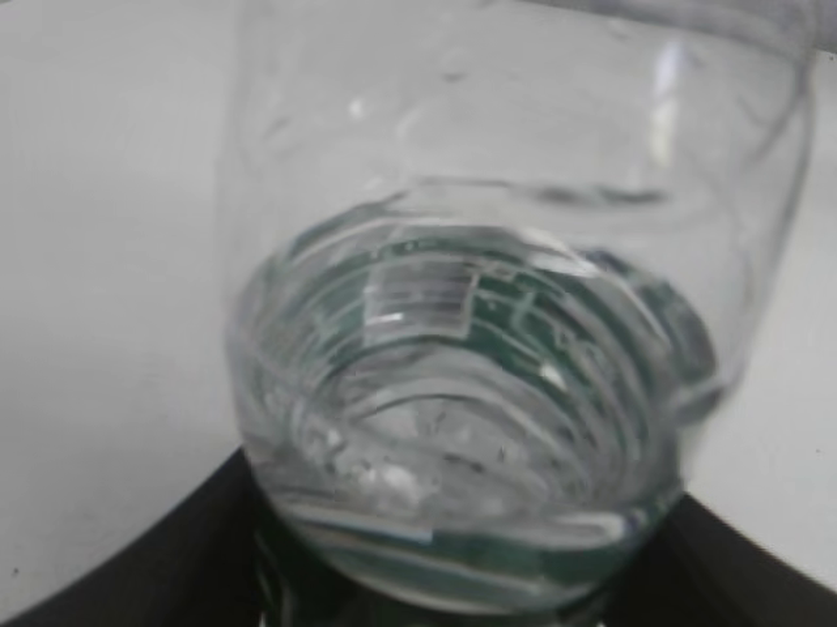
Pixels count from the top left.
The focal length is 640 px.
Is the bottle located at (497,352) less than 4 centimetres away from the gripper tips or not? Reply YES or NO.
NO
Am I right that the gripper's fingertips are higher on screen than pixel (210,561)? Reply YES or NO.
YES
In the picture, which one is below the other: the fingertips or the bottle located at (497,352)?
the fingertips
